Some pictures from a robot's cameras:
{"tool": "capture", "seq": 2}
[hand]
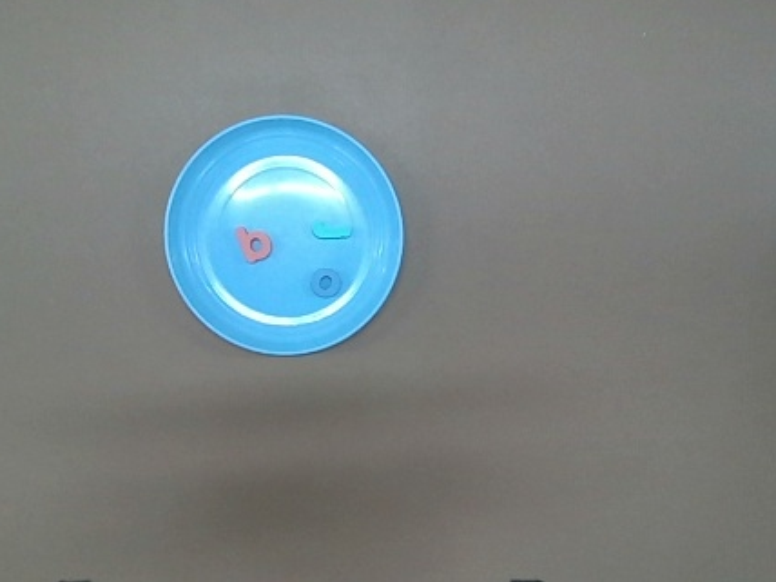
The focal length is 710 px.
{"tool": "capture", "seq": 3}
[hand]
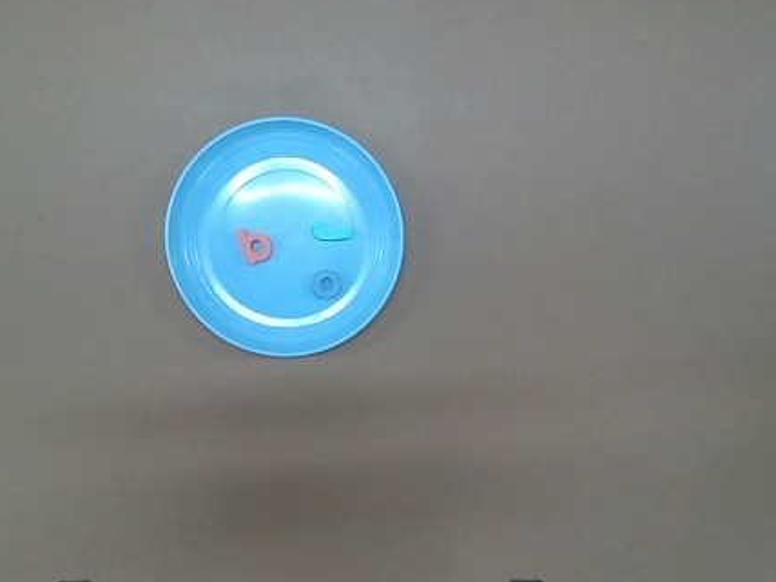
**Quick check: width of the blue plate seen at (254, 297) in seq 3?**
19.9 cm, roughly.

